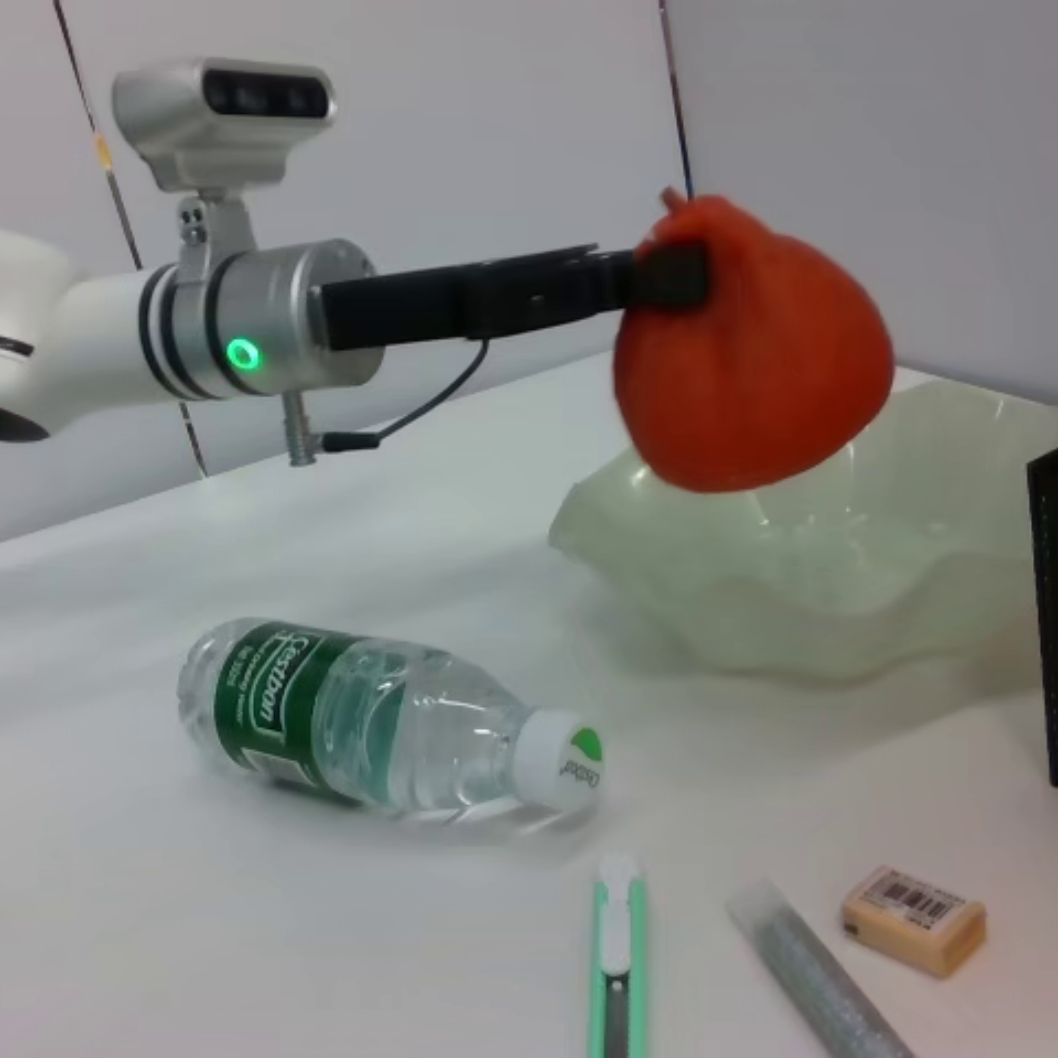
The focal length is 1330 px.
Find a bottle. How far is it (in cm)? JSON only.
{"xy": [380, 724], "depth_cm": 46.8}
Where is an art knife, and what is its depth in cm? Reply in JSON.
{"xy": [618, 970], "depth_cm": 37.3}
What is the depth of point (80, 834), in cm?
52.9
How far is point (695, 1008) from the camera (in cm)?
36.7
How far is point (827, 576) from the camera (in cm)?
58.8
